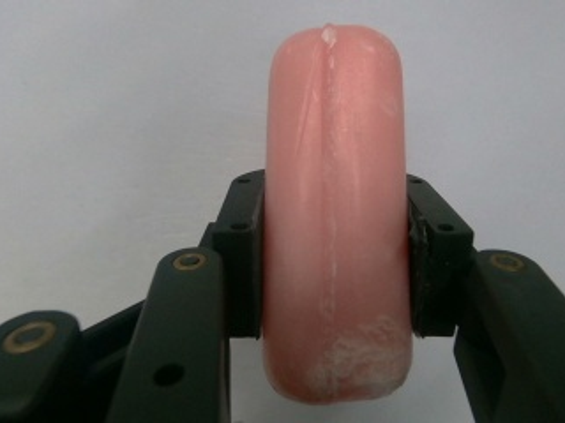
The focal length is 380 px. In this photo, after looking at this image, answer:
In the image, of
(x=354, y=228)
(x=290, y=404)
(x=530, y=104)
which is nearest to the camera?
(x=354, y=228)

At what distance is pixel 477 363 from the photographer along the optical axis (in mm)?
70

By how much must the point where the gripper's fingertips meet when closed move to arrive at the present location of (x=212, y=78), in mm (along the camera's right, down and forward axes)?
(-37, -47, 43)

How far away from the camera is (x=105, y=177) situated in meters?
0.143

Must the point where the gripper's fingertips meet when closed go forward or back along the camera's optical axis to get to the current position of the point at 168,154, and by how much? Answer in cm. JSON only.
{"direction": "forward", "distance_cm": 3.8}

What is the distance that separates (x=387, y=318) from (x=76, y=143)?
0.127 m

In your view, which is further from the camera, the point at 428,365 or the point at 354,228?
the point at 428,365

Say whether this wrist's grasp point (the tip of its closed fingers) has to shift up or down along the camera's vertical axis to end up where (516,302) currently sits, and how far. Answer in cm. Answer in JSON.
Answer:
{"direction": "down", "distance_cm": 2.0}

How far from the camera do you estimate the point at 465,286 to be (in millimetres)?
76

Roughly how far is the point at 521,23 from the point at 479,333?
0.491 ft

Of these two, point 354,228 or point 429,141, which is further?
point 429,141

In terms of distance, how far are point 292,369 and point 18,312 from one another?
0.108m

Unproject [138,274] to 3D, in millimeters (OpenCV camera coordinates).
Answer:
(-50, 22, 137)

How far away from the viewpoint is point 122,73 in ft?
0.490

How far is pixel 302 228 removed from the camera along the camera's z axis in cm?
8.0

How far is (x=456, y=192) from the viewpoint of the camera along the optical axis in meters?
0.145

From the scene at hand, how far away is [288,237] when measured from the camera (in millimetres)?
81

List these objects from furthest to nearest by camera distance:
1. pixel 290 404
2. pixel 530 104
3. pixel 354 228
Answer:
1. pixel 530 104
2. pixel 290 404
3. pixel 354 228

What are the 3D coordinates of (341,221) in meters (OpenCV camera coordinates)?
(0.012, 0.002, 0.078)

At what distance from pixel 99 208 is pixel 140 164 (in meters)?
0.021

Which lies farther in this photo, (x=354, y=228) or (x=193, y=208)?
(x=193, y=208)

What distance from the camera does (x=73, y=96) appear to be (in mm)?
148

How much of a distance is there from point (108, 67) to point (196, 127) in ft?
0.136

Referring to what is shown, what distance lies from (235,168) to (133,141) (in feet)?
0.129

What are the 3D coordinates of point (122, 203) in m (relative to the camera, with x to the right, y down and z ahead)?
(-0.057, -0.003, 0.141)

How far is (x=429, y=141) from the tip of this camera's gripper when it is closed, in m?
0.067

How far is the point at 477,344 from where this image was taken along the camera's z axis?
7.1cm
